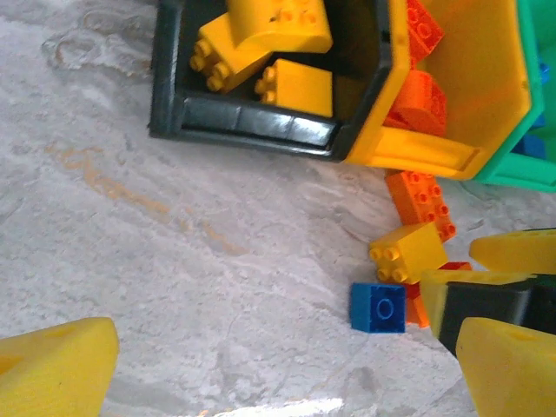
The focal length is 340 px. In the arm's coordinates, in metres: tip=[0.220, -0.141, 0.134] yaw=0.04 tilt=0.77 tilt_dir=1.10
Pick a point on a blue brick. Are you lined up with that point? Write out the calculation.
Blue brick: pixel (377, 312)
Going straight down, the gripper lands at: (199, 306)
Gap right in the image ~ 0.113 m
Gap up in the image ~ -0.007 m
Image right, in the arm's axes = (cos(yaw), sin(yaw)) = (cos(0.04), sin(0.04)) = (0.999, 0.040)
Image up, in the arm's axes = (-sin(yaw), cos(yaw)) = (-0.040, 0.999)
Move = gap right * image right + gap up * image up = 0.113 * (0.999, 0.040) + (-0.007) * (-0.040, 0.999) = (0.113, -0.002) m
New position = tip + move = (0.220, -0.141) + (0.113, -0.002) = (0.333, -0.143) m
Length of the move = sqrt(0.113**2 + (-0.002)**2) = 0.113 m
Lined up (within 0.02 m)? 0.113 >= 0.02, so no
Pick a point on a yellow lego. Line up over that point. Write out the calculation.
Yellow lego: pixel (412, 249)
Going straight down, the gripper lands at: (199, 306)
Gap right in the image ~ 0.135 m
Gap up in the image ~ 0.035 m
Image right, in the arm's axes = (cos(yaw), sin(yaw)) = (cos(0.04), sin(0.04)) = (0.999, 0.040)
Image up, in the arm's axes = (-sin(yaw), cos(yaw)) = (-0.040, 0.999)
Move = gap right * image right + gap up * image up = 0.135 * (0.999, 0.040) + 0.035 * (-0.040, 0.999) = (0.133, 0.040) m
New position = tip + move = (0.220, -0.141) + (0.133, 0.040) = (0.353, -0.101) m
Length of the move = sqrt(0.133**2 + 0.040**2) = 0.139 m
Lined up to begin with (within 0.02 m)? 0.139 >= 0.02, so no
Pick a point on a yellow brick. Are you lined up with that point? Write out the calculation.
Yellow brick: pixel (294, 86)
Going straight down, the gripper lands at: (199, 306)
Gap right in the image ~ 0.043 m
Gap up in the image ~ 0.131 m
Image right, in the arm's axes = (cos(yaw), sin(yaw)) = (cos(0.04), sin(0.04)) = (0.999, 0.040)
Image up, in the arm's axes = (-sin(yaw), cos(yaw)) = (-0.040, 0.999)
Move = gap right * image right + gap up * image up = 0.043 * (0.999, 0.040) + 0.131 * (-0.040, 0.999) = (0.038, 0.133) m
New position = tip + move = (0.220, -0.141) + (0.038, 0.133) = (0.258, -0.008) m
Length of the move = sqrt(0.038**2 + 0.133**2) = 0.138 m
Lined up (within 0.02 m)? 0.138 >= 0.02, so no
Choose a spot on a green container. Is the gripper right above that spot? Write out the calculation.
Green container: pixel (514, 169)
Going straight down, the gripper lands at: (199, 306)
Gap right in the image ~ 0.244 m
Gap up in the image ~ 0.103 m
Image right, in the arm's axes = (cos(yaw), sin(yaw)) = (cos(0.04), sin(0.04)) = (0.999, 0.040)
Image up, in the arm's axes = (-sin(yaw), cos(yaw)) = (-0.040, 0.999)
Move = gap right * image right + gap up * image up = 0.244 * (0.999, 0.040) + 0.103 * (-0.040, 0.999) = (0.240, 0.113) m
New position = tip + move = (0.220, -0.141) + (0.240, 0.113) = (0.460, -0.028) m
Length of the move = sqrt(0.240**2 + 0.113**2) = 0.265 m
Lined up (within 0.02 m)? 0.265 >= 0.02, so no
